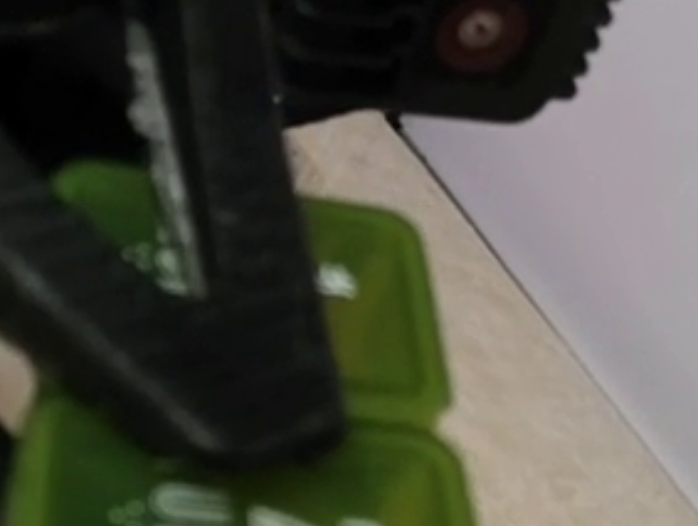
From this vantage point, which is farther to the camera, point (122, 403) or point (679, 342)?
point (679, 342)

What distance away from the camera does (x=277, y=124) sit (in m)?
0.121

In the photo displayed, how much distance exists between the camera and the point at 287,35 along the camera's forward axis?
18.3cm

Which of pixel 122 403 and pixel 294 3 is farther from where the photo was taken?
pixel 294 3

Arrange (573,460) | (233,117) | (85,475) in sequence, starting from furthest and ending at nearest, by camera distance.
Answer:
(573,460) → (233,117) → (85,475)

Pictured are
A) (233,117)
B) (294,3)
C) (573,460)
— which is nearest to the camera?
(233,117)

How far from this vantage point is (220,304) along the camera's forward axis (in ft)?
0.351

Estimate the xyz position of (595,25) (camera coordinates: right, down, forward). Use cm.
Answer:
(3.9, -3.7, 19.6)

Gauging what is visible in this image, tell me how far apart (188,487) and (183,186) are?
0.030 m

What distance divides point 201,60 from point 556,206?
2.281ft

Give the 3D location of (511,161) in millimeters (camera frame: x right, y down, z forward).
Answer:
(108, -67, 832)

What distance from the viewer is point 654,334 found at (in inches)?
28.68

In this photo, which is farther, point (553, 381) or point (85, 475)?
point (553, 381)

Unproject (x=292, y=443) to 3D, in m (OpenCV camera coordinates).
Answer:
(-0.005, 0.015, 0.103)

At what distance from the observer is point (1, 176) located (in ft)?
0.340

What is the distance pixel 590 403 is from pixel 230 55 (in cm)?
58.6

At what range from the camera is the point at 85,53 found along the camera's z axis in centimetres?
16.1

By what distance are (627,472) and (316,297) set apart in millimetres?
558

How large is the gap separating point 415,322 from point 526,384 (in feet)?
1.801

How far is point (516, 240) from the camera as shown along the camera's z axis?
2.697 ft

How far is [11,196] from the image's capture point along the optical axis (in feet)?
0.338

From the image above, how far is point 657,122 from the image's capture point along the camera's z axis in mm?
744

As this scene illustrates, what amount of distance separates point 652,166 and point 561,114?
0.084 m
